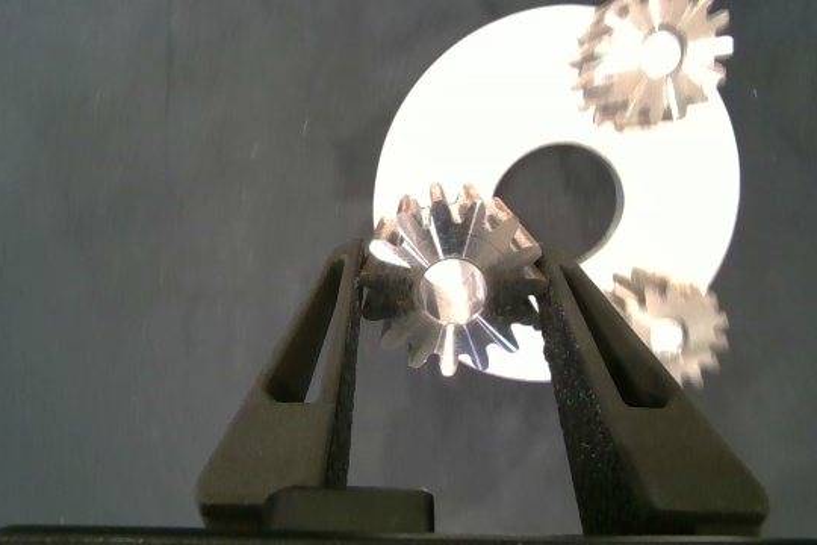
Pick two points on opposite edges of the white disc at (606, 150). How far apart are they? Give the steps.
Physical span ≈ 13.1 cm
Endpoints: (410, 93), (739, 190)
Span in the image = √((739 - 410)² + (190 - 93)²) = 343 px
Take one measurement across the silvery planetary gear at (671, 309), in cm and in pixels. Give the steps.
Physical span ≈ 4.3 cm
Endpoints: (638, 269), (718, 364)
Span in the image = √((718 - 638)² + (364 - 269)²) = 124 px
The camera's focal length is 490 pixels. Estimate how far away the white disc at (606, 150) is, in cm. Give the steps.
Depth = focal length × physical span / span in the image = 490 × 13.1 / 343 = 18.7 cm
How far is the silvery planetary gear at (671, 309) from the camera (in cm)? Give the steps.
Depth = focal length × physical span / span in the image = 490 × 4.3 / 124 = 17.0 cm
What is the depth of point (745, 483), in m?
0.065
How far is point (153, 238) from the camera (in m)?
0.192
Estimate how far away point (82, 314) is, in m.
0.200
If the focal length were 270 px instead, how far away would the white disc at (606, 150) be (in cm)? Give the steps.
Depth = focal length × physical span / span in the image = 270 × 13.1 / 343 = 10.3 cm
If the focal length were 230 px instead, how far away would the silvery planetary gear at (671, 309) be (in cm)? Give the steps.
Depth = focal length × physical span / span in the image = 230 × 4.3 / 124 = 8.0 cm
